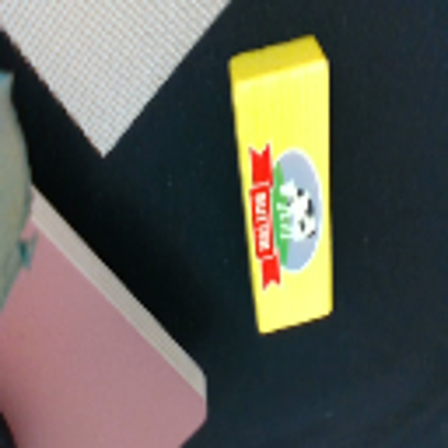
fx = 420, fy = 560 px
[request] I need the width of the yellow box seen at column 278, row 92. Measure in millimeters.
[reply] 30 millimetres
